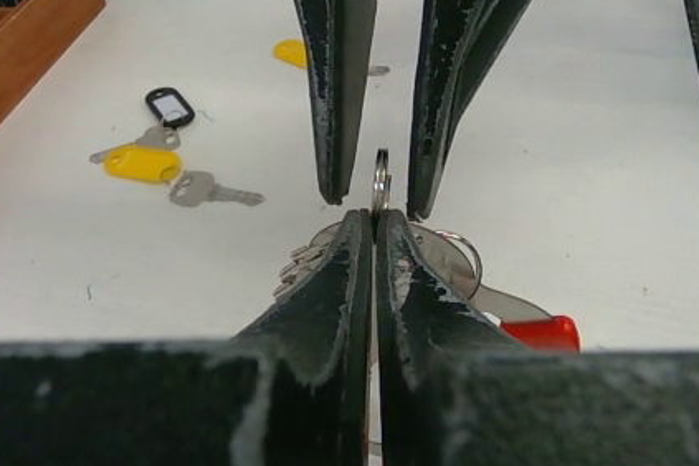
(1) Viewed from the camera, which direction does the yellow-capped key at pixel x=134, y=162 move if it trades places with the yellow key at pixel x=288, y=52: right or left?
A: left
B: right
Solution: B: right
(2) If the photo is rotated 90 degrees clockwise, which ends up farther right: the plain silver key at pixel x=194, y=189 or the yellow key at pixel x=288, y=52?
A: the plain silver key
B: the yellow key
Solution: B: the yellow key
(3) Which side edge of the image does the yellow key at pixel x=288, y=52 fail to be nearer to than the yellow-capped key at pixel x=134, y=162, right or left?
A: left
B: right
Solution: A: left
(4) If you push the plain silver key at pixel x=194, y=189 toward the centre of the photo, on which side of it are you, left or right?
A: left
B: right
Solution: A: left
